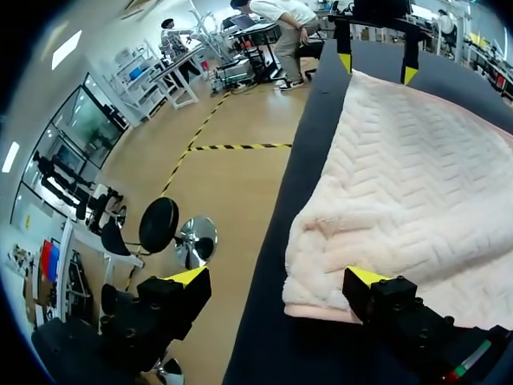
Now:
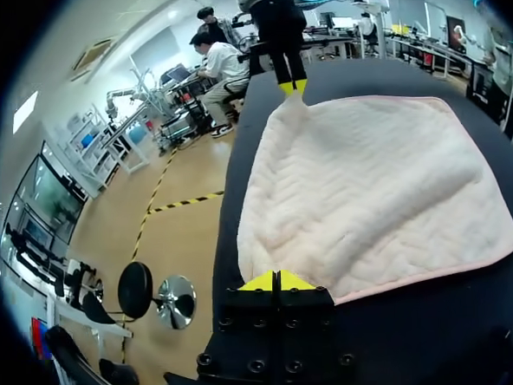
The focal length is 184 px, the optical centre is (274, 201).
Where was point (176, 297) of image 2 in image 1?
[197, 239]
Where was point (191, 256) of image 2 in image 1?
[223, 201]
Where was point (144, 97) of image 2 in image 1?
[202, 38]
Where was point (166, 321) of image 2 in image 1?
[181, 259]
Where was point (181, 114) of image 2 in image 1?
[240, 60]
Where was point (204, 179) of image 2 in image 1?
[253, 128]
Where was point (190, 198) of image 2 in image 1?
[235, 143]
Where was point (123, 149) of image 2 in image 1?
[173, 84]
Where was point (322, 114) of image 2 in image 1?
[407, 108]
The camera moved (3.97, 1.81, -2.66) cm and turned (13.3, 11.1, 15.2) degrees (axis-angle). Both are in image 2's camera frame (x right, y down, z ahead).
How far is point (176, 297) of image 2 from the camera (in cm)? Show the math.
Match in image 1: (197, 239)
Lens distortion: too large to triangulate
Estimated depth ~ 95.2 cm
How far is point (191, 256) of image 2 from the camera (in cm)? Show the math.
Match in image 1: (223, 201)
Lens distortion: too large to triangulate
Estimated depth ~ 114.4 cm
